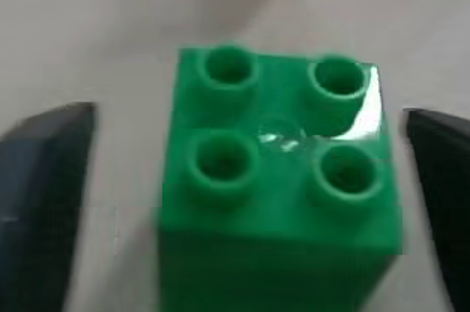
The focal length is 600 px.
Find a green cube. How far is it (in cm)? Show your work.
Pixel: (278, 185)
Edges: (162, 183), (400, 206)
Apparent size = √((400 − 162)² + (206 − 183)²) = 239 px
Physical size ≈ 3.2 cm
Distance from the camera = focal length × physical size / apparent size = 600 × 3.2 / 239 = 8.0 cm
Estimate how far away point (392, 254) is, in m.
0.076
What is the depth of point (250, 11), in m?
0.159
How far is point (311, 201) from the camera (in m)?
0.079
